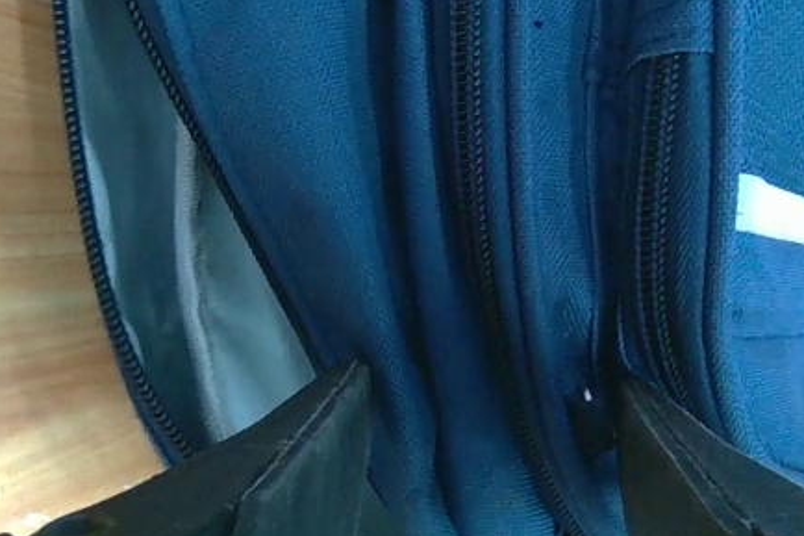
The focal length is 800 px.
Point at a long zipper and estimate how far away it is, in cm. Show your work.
Pixel: (662, 88)
Edges: (657, 58), (661, 381)
Apparent size = √((661 - 657)² + (381 - 58)²) = 323 px
True size ≈ 5.2 cm
Distance from the camera = focal length · true size / apparent size = 800 · 5.2 / 323 = 12.9 cm
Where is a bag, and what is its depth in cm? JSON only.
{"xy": [510, 88], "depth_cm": 12.0}
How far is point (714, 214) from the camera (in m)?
0.120
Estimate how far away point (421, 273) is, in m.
0.133
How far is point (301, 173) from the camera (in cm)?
12.5
